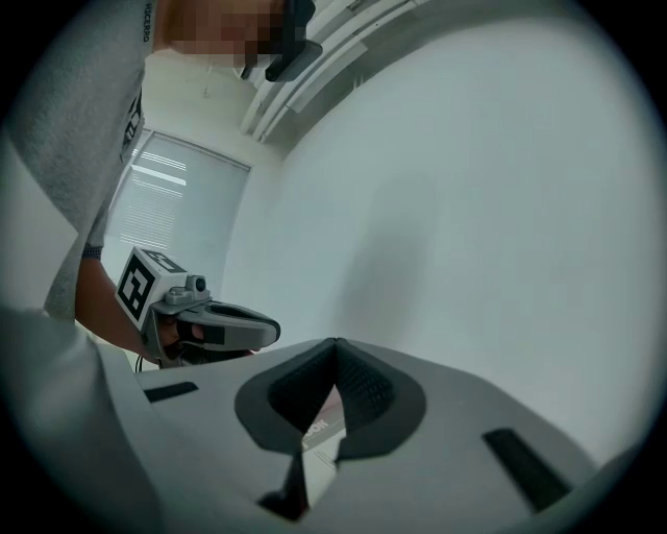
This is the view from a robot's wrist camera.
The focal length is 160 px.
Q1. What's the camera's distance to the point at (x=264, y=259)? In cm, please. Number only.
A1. 110.4

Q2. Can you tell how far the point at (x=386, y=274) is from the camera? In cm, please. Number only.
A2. 40.9

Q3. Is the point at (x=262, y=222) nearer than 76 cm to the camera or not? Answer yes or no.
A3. No

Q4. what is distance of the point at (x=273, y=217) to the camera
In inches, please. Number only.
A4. 44.9

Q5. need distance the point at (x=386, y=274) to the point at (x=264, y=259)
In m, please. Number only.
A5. 0.959

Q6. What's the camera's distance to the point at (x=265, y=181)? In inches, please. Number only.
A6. 52.5

